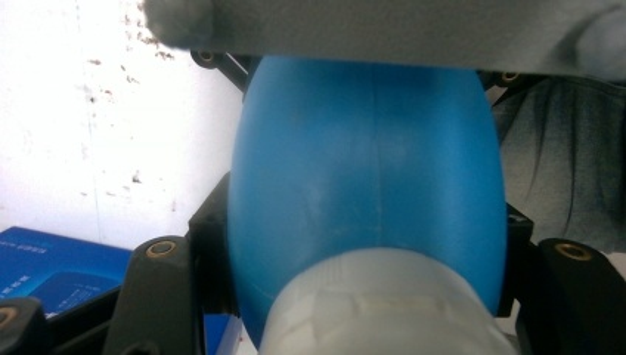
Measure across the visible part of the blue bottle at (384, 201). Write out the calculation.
Real span ≈ 6.2 cm
Endpoints: (229, 201), (504, 201)
Span in the image = 504 - 229 = 275 px
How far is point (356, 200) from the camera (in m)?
0.063
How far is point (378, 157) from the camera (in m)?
0.063
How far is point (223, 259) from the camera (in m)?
0.080
